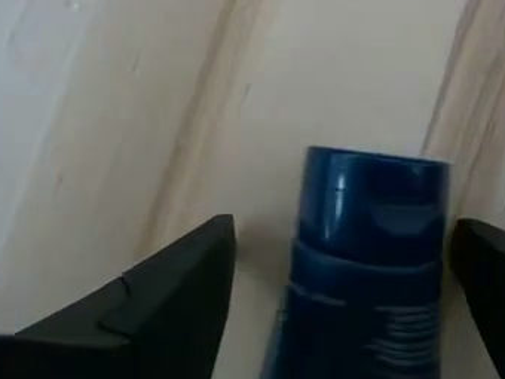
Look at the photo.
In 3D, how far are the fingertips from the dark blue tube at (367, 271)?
Roughly 0.022 m

